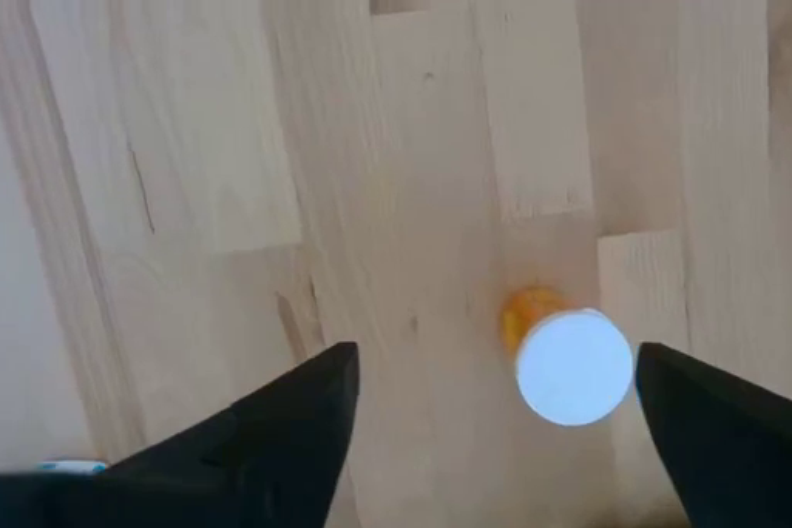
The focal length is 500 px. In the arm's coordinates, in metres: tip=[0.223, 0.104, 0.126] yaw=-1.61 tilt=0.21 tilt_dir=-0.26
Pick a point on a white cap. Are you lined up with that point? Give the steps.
White cap: at (575, 363)
Where the gripper would land: (473, 270)
Gap right in the image: about 0.033 m
Gap up in the image: about -0.025 m
Image right, in the arm's axes = (cos(yaw), sin(yaw)) = (cos(-1.61), sin(-1.61)) = (-0.039, -0.999)
Image up, in the arm's axes = (-sin(yaw), cos(yaw)) = (0.999, -0.039)
Move = gap right * image right + gap up * image up = 0.033 * (-0.039, -0.999) + (-0.025) * (0.999, -0.039) = (-0.026, -0.032) m
New position = tip + move = (0.223, 0.104) + (-0.026, -0.032) = (0.197, 0.072) m
Length of the move = sqrt((-0.026)^2 + (-0.032)^2) = 0.041 m
Lined up (within 0.02 m)? 0.041 >= 0.02, so no
